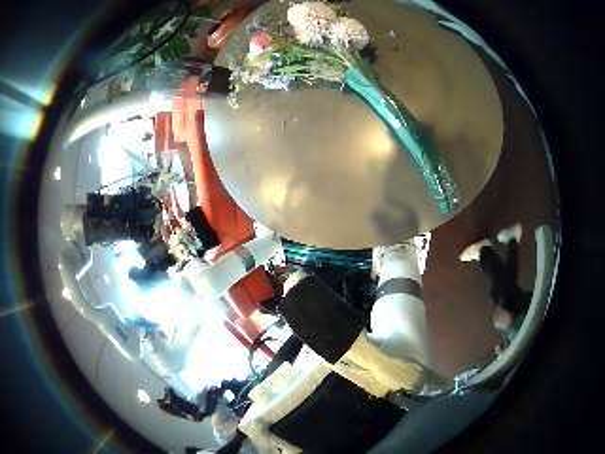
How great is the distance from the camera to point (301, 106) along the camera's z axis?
0.814 feet

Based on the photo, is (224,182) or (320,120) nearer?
(320,120)

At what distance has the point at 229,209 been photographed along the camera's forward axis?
109.8cm

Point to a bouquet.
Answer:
[360, 76]

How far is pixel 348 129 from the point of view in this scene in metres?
0.22

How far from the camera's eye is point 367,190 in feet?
0.80

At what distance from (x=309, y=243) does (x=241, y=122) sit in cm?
40.2

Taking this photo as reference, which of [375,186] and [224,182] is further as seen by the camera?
[224,182]

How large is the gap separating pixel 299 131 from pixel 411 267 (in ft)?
1.20

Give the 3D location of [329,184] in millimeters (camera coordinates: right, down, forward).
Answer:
(65, -80, 282)

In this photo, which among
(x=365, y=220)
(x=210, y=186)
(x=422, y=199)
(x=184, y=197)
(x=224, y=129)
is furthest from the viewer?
(x=184, y=197)

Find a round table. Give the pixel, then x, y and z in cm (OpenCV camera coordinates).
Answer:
[322, 171], at (5.0, -10.7, 28.1)

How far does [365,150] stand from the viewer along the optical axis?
22.1cm

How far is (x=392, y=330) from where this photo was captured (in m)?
0.14

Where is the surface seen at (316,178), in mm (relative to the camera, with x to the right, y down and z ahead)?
(40, -95, 294)

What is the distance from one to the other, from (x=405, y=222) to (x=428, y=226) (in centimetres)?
4.5

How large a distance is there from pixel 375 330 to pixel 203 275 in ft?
1.40

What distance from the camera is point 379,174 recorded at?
0.22 m

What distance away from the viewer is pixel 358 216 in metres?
0.27
